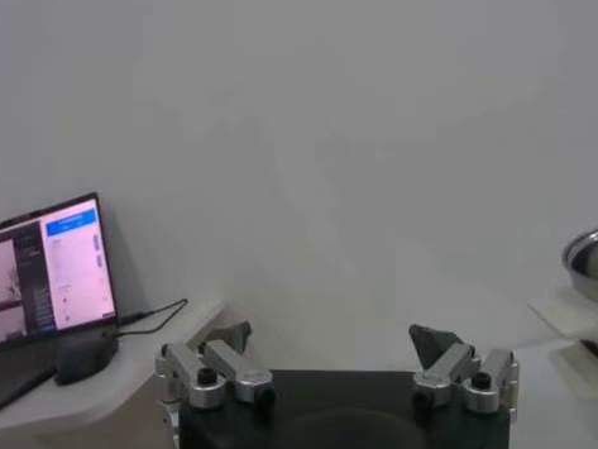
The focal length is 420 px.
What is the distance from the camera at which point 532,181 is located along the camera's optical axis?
0.622 meters

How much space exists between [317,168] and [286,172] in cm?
5.5

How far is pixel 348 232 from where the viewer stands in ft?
2.298

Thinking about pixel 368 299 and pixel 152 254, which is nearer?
pixel 368 299

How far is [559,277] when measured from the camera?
2.083ft

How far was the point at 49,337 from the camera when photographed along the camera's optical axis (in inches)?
30.56

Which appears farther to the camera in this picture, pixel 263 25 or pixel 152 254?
pixel 152 254

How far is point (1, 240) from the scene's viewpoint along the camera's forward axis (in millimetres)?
825

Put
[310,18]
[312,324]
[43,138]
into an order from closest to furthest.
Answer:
[310,18] → [312,324] → [43,138]

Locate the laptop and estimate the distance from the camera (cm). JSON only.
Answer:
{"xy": [32, 273], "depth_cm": 80.0}

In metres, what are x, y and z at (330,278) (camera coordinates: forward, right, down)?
(0.719, 0.055, 0.094)

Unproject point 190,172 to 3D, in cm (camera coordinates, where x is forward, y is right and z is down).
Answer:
(74.9, -19.2, -9.2)

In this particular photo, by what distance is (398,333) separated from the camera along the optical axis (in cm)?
70.6

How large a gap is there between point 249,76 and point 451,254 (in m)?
0.445

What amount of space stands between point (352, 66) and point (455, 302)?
419mm

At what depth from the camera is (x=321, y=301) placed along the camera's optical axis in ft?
2.393

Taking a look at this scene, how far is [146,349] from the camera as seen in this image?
591 mm

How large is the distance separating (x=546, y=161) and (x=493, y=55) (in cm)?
17.9
